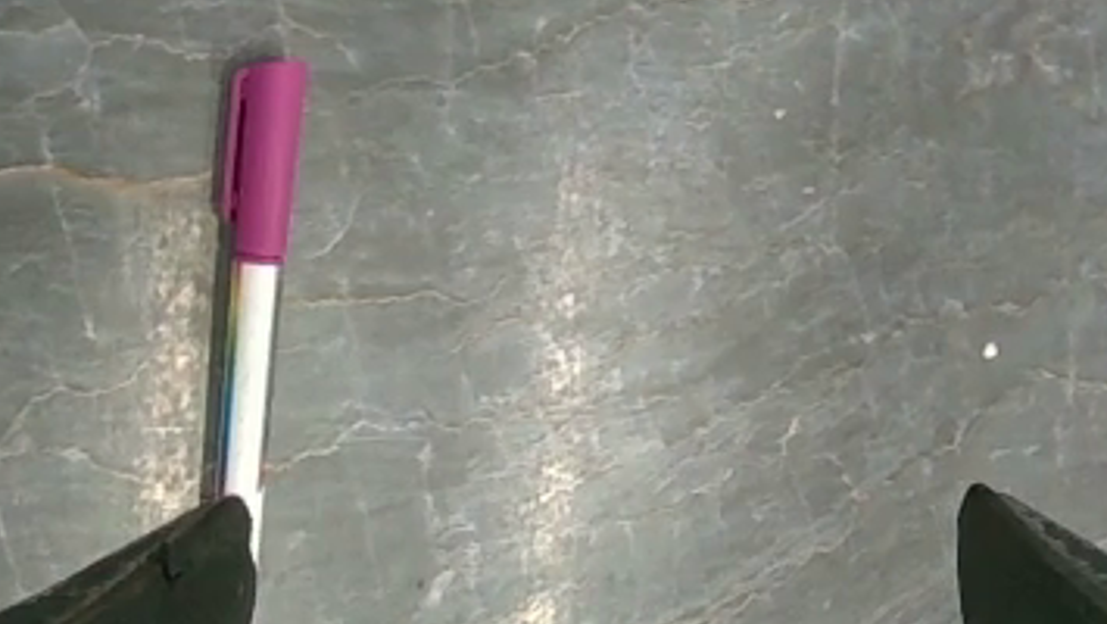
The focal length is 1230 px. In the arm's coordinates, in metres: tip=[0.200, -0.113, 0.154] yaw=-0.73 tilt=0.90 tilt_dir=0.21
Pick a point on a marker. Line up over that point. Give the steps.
Marker: pixel (269, 92)
Spot straight below the gripper: (201, 349)
Error right in the image ≈ 0.014 m
Error up in the image ≈ 0.056 m
Image right, in the arm's axes = (cos(yaw), sin(yaw)) = (cos(-0.73), sin(-0.73)) = (0.745, -0.667)
Image up, in the arm's axes = (-sin(yaw), cos(yaw)) = (0.667, 0.745)
Move = error right × image right + error up × image up = 0.014 × (0.745, -0.667) + 0.056 × (0.667, 0.745) = (0.048, 0.032) m
Target = tip + move = (0.200, -0.113) + (0.048, 0.032) = (0.248, -0.081) m
Length of the move = √(0.048² + 0.032²) = 0.058 m
Already lined up (within 0.02 m)? 0.058 ≥ 0.02, so no
